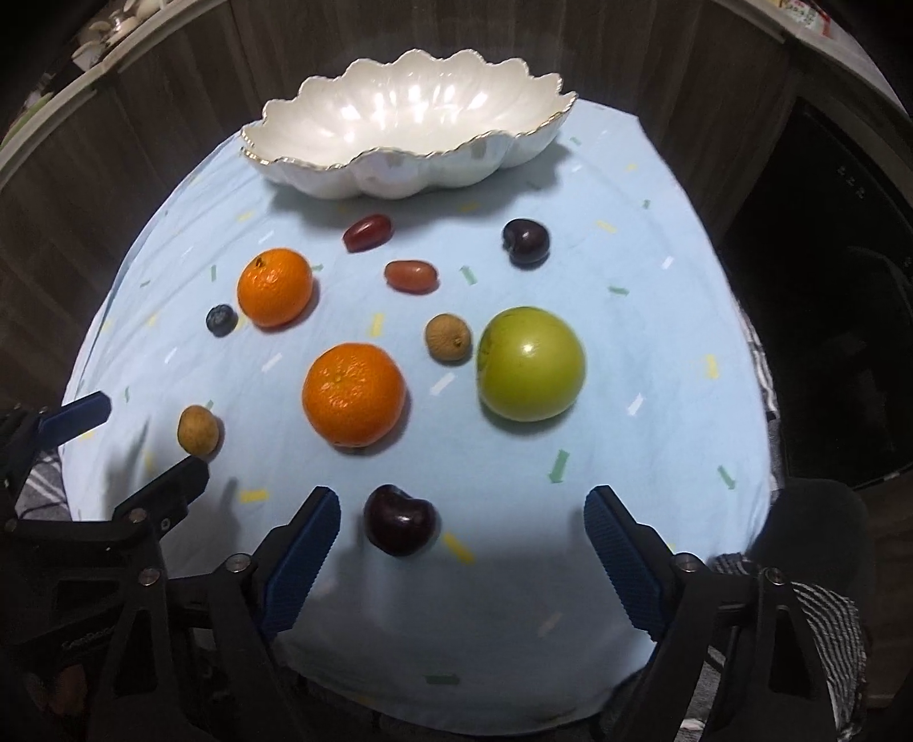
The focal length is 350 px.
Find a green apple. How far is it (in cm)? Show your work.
Location: (531, 363)
Opposite edges: (531, 306), (531, 422)
Apparent size = 422 − 306 = 116 px
Real size ≈ 4.7 cm
Distance = focal length × real size ÷ apparent size = 350 × 4.7 ÷ 116 = 14.2 cm
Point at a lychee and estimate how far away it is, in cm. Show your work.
Location: (449, 337)
Opposite edges: (448, 313), (448, 365)
Apparent size = 365 − 313 = 52 px
Real size ≈ 2.5 cm
Distance = focal length × real size ÷ apparent size = 350 × 2.5 ÷ 52 = 16.8 cm
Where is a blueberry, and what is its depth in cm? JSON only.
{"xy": [221, 320], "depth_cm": 18.1}
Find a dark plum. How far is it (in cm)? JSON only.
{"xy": [525, 242], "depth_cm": 18.7}
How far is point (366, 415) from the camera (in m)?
0.137
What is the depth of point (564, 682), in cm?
11.2
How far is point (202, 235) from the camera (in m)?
0.230
